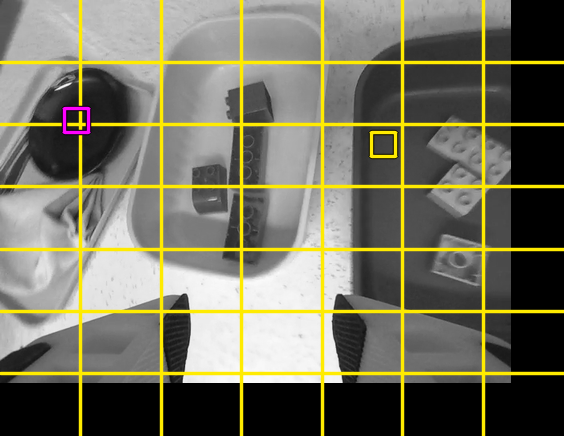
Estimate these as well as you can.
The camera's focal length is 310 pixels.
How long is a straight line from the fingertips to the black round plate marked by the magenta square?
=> 40 cm.
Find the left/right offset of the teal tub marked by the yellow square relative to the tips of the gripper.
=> 12 cm right.
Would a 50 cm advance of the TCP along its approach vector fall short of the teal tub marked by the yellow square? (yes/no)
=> No.
